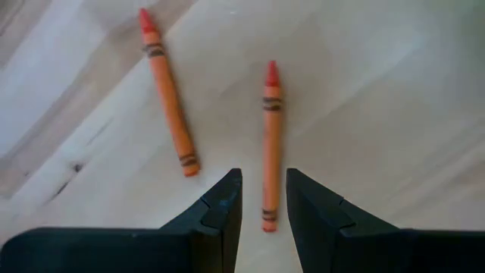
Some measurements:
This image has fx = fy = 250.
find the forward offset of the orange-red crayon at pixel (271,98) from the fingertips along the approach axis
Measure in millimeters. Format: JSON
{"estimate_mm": 25}
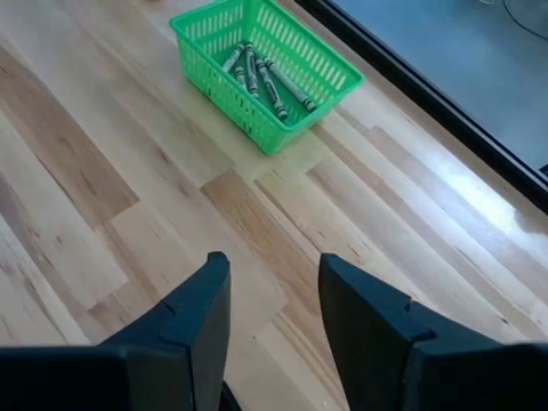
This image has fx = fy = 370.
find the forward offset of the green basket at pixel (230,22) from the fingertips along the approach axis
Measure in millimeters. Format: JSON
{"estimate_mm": 317}
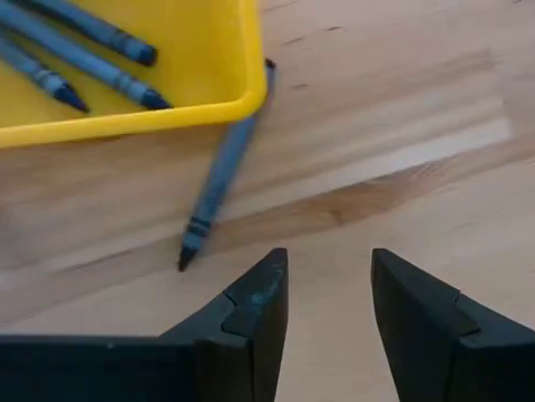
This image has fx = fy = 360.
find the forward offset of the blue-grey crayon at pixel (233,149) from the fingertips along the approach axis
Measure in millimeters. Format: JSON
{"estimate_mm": 46}
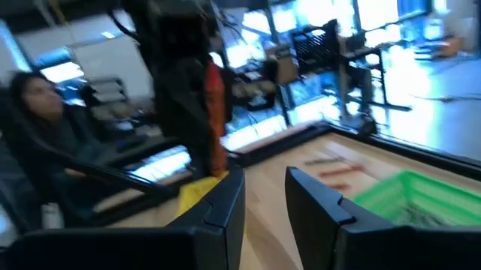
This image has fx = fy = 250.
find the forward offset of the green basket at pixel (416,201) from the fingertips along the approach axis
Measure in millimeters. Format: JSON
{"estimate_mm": 208}
